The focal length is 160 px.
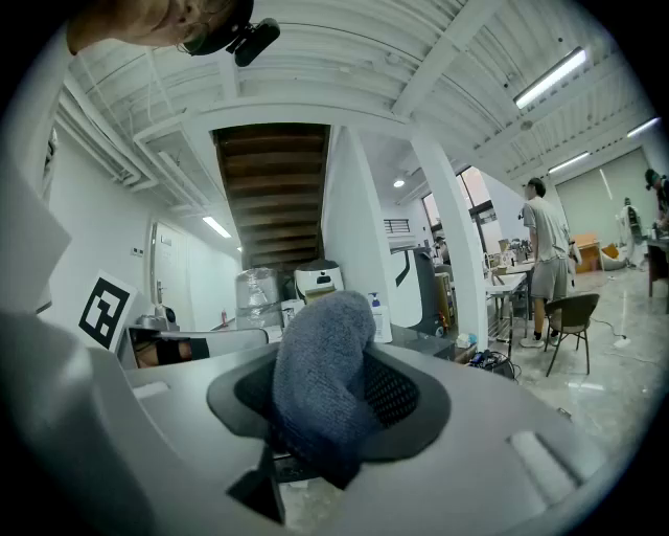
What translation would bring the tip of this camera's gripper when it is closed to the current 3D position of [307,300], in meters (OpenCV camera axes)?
(-0.212, 0.302, 1.365)

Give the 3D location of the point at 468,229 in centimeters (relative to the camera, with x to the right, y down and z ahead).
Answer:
(132.2, -32.5, 121.4)

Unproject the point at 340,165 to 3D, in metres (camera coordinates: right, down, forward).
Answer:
(0.112, -1.161, 1.701)

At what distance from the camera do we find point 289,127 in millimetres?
1380

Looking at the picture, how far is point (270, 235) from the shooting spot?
2323mm

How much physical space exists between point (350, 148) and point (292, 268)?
2.056 metres

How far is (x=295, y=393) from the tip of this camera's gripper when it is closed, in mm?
43

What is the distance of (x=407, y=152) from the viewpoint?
2866 millimetres

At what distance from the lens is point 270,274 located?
1.773 metres

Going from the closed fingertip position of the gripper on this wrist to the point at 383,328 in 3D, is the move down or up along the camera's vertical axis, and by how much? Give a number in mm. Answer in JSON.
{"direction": "down", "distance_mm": 192}

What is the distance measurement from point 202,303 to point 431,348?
3.645 meters

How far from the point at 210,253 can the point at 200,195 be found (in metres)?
1.758

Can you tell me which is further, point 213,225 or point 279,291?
point 213,225

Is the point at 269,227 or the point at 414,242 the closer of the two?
the point at 269,227

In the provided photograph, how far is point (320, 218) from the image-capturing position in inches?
92.10

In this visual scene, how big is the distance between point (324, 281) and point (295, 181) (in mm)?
1282

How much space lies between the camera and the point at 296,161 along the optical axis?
1640 millimetres

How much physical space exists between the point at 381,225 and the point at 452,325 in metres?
1.543

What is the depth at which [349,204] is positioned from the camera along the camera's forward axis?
1.610m

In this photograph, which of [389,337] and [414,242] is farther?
[414,242]

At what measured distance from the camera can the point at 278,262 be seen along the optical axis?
8.861ft

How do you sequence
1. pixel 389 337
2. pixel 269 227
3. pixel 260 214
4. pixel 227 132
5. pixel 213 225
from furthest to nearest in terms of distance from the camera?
pixel 213 225 > pixel 269 227 > pixel 260 214 > pixel 227 132 > pixel 389 337

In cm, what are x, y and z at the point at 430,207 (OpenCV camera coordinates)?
(354.4, -199.5, 492.8)

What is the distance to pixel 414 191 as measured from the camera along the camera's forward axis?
13.876 feet

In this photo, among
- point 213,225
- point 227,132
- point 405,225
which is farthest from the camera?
point 405,225

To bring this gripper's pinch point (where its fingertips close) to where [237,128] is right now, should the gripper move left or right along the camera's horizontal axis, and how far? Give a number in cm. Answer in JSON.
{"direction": "left", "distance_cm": 96.7}

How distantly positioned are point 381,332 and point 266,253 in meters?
2.509
